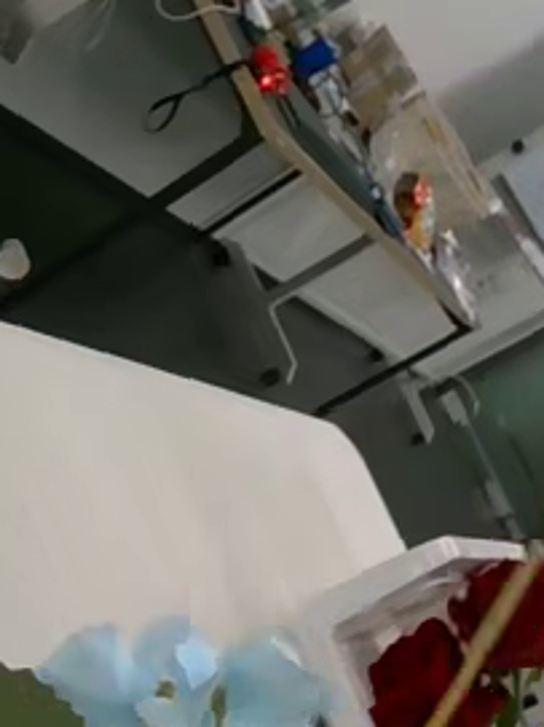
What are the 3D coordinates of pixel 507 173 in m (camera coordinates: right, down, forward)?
(0.755, -0.616, 3.566)

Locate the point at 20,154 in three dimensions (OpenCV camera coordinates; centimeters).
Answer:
(-62.9, -52.2, 259.3)

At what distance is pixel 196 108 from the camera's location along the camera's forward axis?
114.30 inches

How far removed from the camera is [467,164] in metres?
2.93

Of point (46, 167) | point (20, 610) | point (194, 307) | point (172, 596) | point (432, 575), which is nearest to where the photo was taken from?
point (20, 610)

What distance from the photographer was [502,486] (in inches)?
221.84

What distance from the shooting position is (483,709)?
2.048ft

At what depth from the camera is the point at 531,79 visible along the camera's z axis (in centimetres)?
354.0

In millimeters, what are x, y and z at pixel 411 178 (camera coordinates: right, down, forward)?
(331, -448, 2641)

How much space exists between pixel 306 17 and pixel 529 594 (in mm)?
1971

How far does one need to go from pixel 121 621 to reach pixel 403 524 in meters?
3.69

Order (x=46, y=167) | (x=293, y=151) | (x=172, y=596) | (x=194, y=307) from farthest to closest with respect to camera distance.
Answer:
(x=194, y=307)
(x=46, y=167)
(x=293, y=151)
(x=172, y=596)

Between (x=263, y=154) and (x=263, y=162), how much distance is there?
3.7 centimetres

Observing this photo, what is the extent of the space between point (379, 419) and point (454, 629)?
3925mm

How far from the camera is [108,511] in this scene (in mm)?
535

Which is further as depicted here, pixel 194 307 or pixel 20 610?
pixel 194 307

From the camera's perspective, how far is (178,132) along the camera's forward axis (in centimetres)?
297.0

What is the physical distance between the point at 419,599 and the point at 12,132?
2.20 metres

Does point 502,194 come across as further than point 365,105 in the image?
Yes

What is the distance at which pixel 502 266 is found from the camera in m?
4.30

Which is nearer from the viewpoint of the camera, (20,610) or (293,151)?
(20,610)

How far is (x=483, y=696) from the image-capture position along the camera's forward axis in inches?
24.77

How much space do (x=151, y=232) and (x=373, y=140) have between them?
30.51 inches
